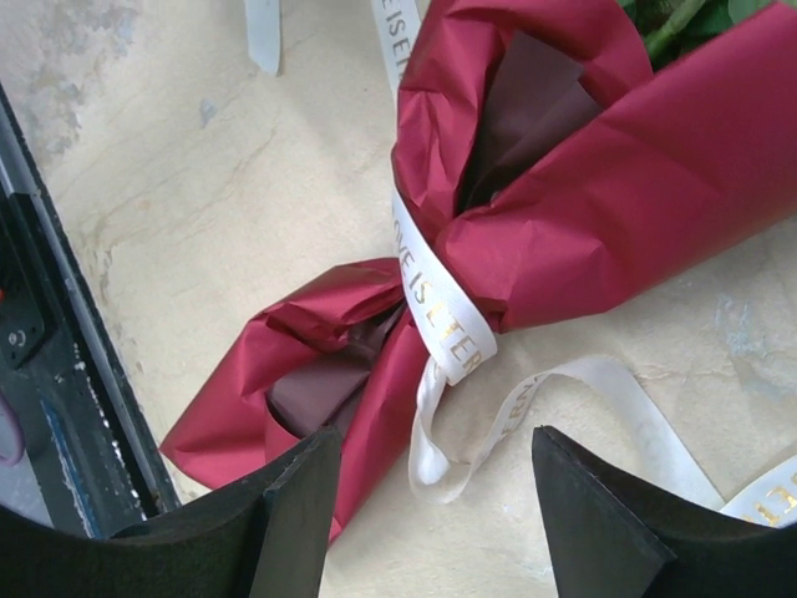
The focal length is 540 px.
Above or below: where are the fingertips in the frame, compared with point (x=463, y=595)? above
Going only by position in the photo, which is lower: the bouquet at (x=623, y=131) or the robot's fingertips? the robot's fingertips
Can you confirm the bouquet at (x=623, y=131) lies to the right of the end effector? yep
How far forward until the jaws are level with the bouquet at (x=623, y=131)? approx. 6.5 centimetres
